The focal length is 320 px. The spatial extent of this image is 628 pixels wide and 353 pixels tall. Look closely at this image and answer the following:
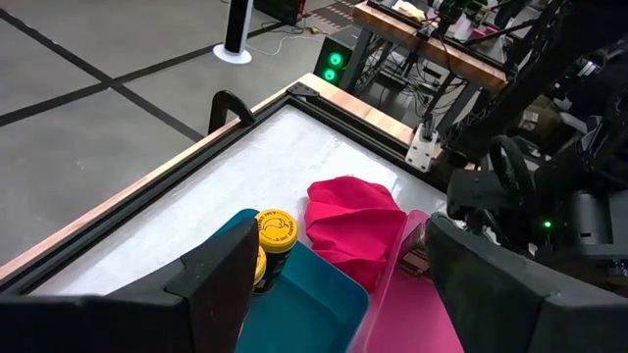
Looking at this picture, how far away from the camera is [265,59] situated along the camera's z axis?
2730 mm

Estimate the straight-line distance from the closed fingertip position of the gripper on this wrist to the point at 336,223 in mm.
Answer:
355

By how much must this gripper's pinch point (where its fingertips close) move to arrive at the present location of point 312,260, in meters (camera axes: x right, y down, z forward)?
(-0.014, 0.079, 0.274)

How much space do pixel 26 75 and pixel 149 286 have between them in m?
2.324

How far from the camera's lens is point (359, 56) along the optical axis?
1.700 m

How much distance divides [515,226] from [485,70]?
1.370 metres

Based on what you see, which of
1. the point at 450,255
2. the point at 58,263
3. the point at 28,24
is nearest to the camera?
the point at 450,255

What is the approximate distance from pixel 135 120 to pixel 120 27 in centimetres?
109.8

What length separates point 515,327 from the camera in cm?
6.5

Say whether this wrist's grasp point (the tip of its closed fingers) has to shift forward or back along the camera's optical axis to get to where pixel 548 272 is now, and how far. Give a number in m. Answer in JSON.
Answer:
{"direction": "back", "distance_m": 0.042}

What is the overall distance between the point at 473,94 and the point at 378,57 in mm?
1387

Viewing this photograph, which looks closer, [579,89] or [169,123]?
[579,89]

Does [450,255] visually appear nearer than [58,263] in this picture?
Yes

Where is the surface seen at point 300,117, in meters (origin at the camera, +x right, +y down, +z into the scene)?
(-0.033, -0.134, 0.687)

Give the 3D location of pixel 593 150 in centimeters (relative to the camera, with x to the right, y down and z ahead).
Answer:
(21.4, -2.2, 24.3)

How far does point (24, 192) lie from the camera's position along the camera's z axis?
126.7 cm

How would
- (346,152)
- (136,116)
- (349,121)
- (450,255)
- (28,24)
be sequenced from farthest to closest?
1. (28,24)
2. (136,116)
3. (349,121)
4. (346,152)
5. (450,255)

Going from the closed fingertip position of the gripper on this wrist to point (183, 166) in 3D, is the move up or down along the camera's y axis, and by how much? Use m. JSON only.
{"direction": "up", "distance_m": 0.039}

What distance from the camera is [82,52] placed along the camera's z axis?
6.575ft

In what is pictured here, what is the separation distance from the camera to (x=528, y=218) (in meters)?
0.308

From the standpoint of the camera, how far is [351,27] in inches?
96.92

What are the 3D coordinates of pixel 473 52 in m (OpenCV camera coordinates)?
(0.771, -0.621, 1.547)

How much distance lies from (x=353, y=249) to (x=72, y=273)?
33.1 centimetres

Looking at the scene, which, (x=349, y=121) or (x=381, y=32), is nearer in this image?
(x=349, y=121)

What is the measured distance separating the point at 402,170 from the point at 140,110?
66.03 inches

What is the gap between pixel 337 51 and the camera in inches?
84.10

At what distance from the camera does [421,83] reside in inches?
107.42
